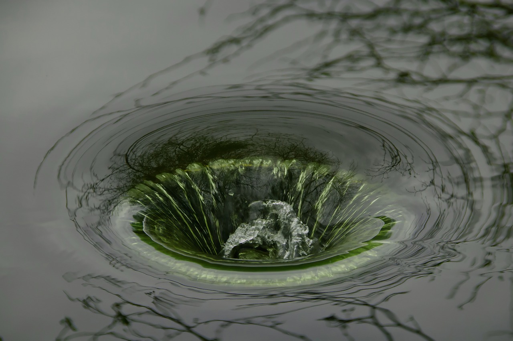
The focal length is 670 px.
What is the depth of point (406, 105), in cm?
127.8
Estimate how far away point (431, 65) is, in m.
1.29
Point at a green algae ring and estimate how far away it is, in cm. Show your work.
Pixel: (258, 213)
Endpoints: (135, 215), (396, 215)
Size in the image = 396 - 135 = 261 px
True size ~ 49.0 cm
Distance from the camera = focal length * true size / size in the image = 670 * 49.0 / 261 = 125.8 cm
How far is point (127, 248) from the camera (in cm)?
106.5
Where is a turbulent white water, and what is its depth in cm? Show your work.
Pixel: (269, 234)
Endpoints: (227, 240), (308, 227)
Size in the image = sqrt((308 - 227)**2 + (240 - 227)**2) = 82 px
True size ~ 15.7 cm
Distance from the camera = focal length * true size / size in the image = 670 * 15.7 / 82 = 128.3 cm
